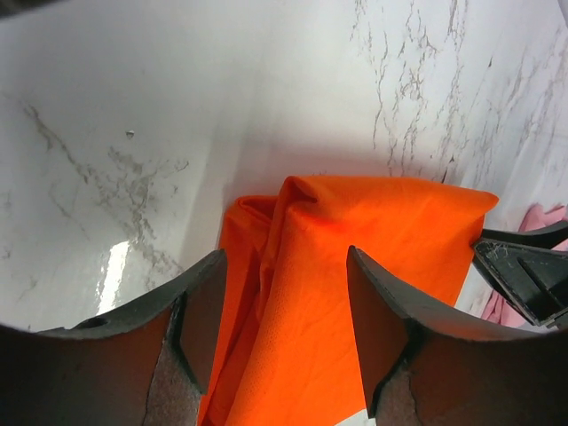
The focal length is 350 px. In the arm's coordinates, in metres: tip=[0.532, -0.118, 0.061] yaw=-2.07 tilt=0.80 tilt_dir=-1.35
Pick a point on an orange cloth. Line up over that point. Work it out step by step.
Orange cloth: pixel (287, 366)
Where the gripper would land: (240, 229)
Offset right in the picture ≈ 0.011 m
Offset up in the picture ≈ -0.078 m
Picture right, in the arm's axes = (cos(yaw), sin(yaw)) = (cos(-2.07), sin(-2.07)) = (-0.479, -0.878)
Picture up, in the arm's axes = (-sin(yaw), cos(yaw)) = (0.878, -0.479)
Move = offset right · picture right + offset up · picture up = 0.011 · (-0.479, -0.878) + (-0.078) · (0.878, -0.479) = (-0.074, 0.028) m
New position = tip + move = (0.532, -0.118) + (-0.074, 0.028) = (0.458, -0.090) m
Distance to move = √((-0.074)² + 0.028²) = 0.079 m
Already lined up (within 0.02 m)? 0.079 ≥ 0.02, so no
